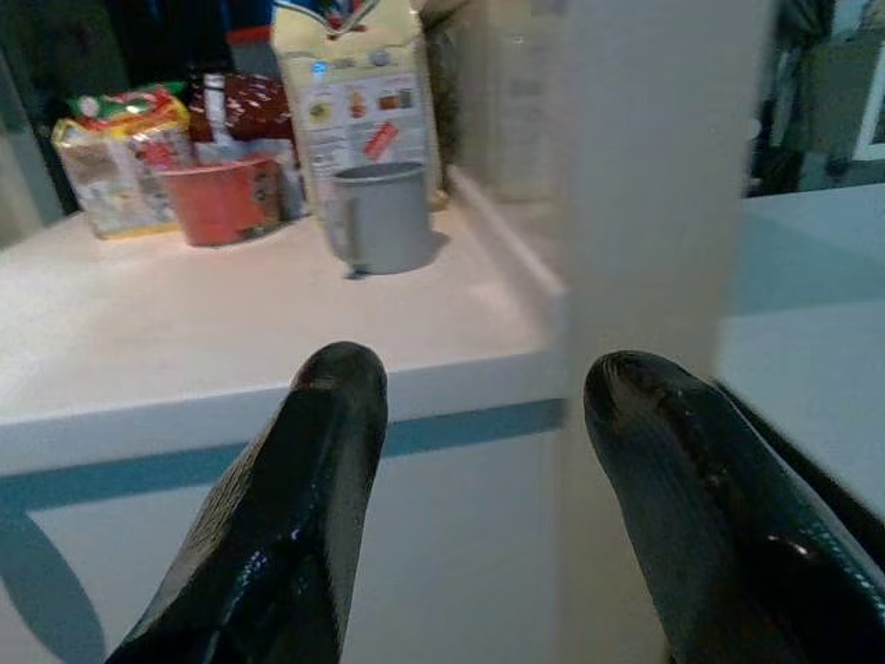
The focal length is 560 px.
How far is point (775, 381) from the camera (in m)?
0.410
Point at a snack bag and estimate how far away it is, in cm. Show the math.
Location: (357, 86)
Endpoints: (293, 111), (427, 85)
Size in the image = sqrt((427 - 293)^2 + (111 - 85)^2) = 136 px
True size ≈ 13.8 cm
Distance from the camera = focal length * true size / size in the image = 560 * 13.8 / 136 = 56.8 cm
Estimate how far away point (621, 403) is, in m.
0.089
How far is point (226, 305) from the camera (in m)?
0.434
